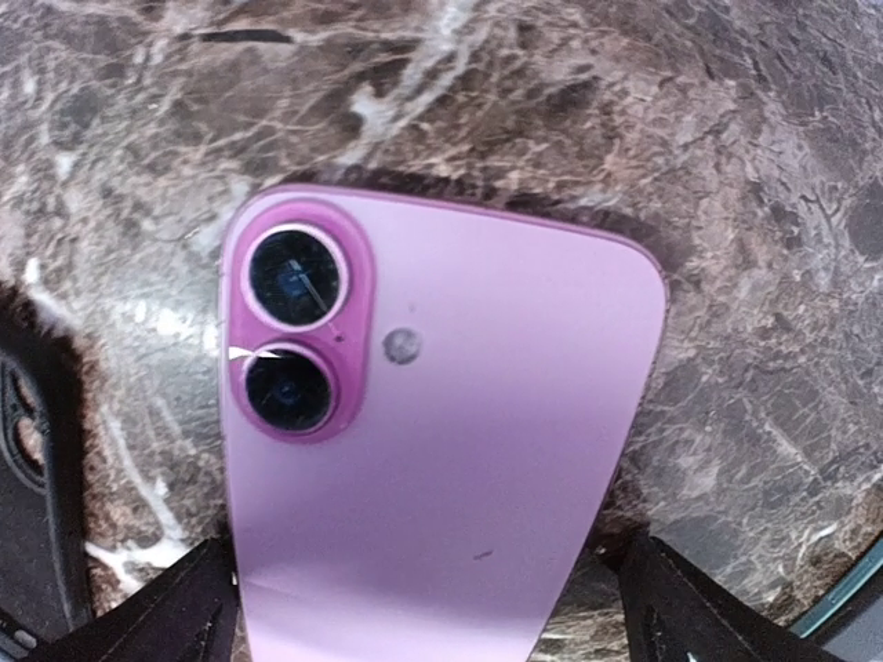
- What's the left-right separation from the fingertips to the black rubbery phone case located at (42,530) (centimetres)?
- left: 10.8 cm
